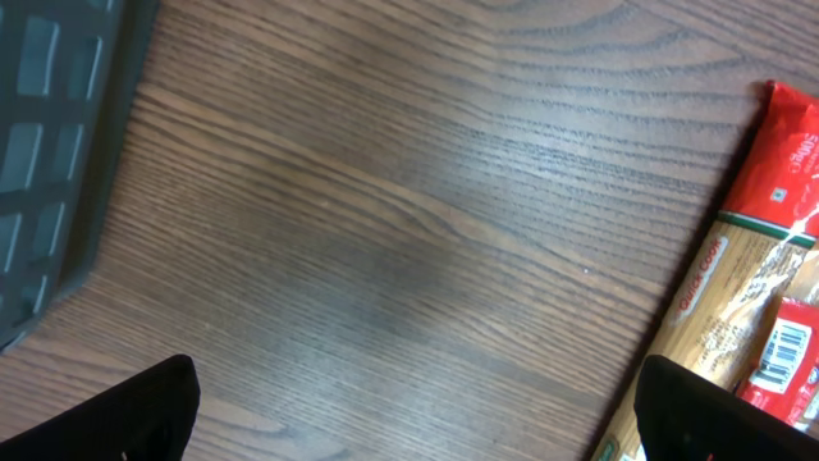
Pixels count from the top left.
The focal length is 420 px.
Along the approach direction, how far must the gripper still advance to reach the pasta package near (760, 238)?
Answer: Estimated 0.102 metres.
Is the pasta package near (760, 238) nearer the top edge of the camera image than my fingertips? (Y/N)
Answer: Y.
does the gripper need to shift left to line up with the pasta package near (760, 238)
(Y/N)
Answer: N
